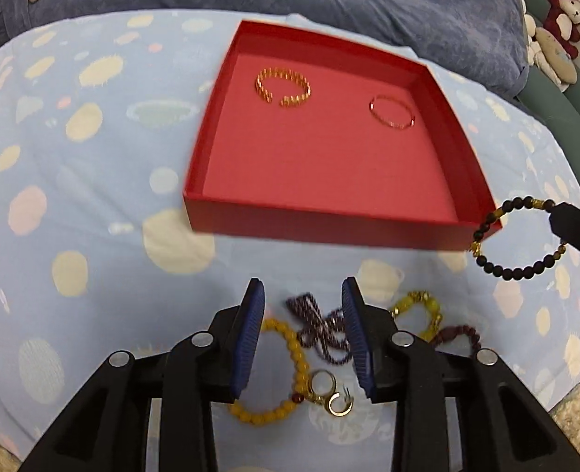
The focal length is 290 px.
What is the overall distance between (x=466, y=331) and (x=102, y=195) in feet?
1.030

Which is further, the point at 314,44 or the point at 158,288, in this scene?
the point at 314,44

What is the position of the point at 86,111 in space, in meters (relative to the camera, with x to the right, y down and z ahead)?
(-0.208, -0.118, 0.214)

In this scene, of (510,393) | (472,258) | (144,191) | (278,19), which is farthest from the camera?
(278,19)

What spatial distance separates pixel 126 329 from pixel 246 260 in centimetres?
9.5

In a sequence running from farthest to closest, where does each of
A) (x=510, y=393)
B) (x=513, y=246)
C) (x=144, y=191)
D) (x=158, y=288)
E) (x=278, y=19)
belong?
(x=278, y=19) > (x=513, y=246) > (x=144, y=191) > (x=158, y=288) > (x=510, y=393)

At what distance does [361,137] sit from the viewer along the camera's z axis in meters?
0.266

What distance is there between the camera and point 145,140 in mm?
215

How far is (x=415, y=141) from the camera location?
28.3 centimetres

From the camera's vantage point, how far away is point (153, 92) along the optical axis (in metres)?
0.240

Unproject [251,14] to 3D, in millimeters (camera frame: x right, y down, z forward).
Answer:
(-65, -346, 351)

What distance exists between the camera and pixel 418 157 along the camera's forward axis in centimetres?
27.3

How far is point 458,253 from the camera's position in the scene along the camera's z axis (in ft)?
0.759

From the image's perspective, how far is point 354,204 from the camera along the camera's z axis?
230mm

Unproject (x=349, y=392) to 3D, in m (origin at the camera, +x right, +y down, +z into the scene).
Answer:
(0.038, 0.105, 0.168)

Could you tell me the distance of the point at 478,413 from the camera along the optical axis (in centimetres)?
5.1

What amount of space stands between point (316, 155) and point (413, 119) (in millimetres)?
150

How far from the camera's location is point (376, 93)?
0.306 metres

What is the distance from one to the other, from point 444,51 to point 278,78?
0.842 m

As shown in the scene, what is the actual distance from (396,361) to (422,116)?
1.066 feet

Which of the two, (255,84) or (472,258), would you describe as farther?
(255,84)

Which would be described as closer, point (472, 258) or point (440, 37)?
point (472, 258)

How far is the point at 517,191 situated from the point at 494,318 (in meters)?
0.204
